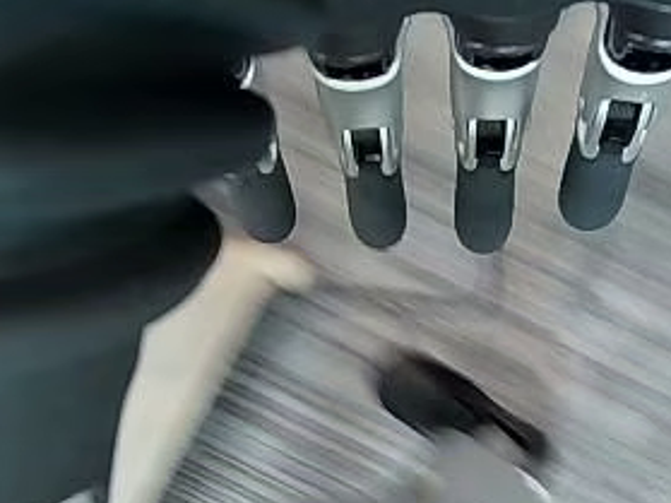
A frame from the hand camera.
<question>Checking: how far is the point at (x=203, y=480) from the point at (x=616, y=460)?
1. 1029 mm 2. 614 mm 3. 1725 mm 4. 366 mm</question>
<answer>4</answer>
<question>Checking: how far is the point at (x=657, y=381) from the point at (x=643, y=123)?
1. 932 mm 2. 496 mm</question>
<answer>2</answer>
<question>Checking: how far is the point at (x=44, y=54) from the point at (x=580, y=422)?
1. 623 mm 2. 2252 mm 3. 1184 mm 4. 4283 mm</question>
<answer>1</answer>
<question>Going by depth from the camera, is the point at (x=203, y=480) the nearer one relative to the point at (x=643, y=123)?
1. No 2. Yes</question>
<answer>1</answer>
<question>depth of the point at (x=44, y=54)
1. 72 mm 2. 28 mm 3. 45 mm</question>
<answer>3</answer>
